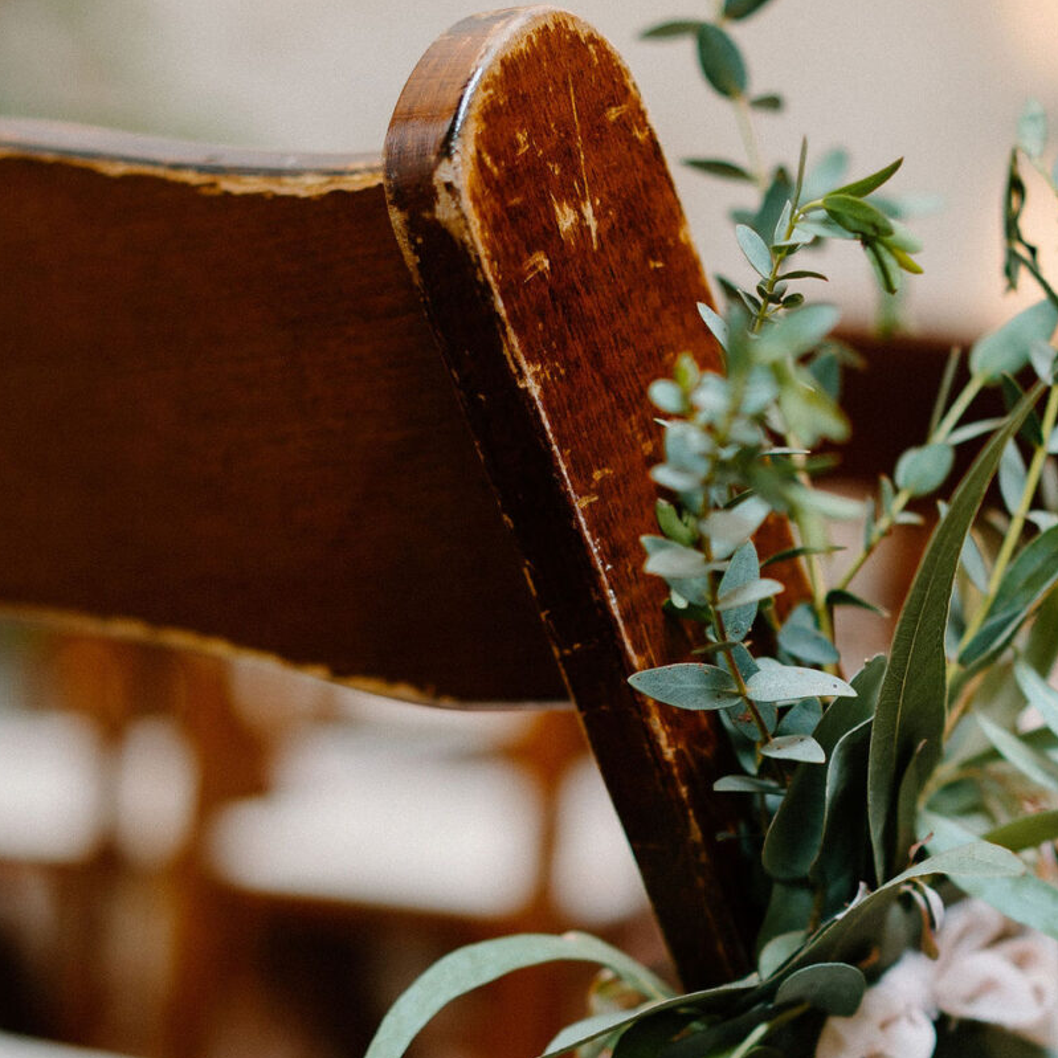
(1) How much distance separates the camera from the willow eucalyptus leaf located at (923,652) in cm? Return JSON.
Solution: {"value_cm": 71.3}
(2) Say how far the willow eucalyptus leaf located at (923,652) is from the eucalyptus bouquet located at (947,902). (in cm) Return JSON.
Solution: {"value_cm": 8.1}
